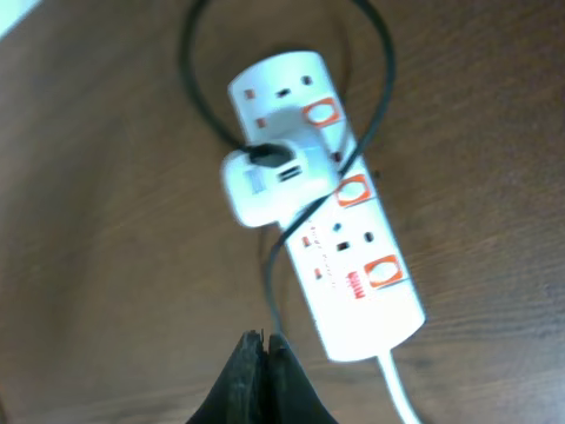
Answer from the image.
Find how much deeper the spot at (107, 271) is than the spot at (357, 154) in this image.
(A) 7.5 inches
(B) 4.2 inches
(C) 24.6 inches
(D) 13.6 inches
B
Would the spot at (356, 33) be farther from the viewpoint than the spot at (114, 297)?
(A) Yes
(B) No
B
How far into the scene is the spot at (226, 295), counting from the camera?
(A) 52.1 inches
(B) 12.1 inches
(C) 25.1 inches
B
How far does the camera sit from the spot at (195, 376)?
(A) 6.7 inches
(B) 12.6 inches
B
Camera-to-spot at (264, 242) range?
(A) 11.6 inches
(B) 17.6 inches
A
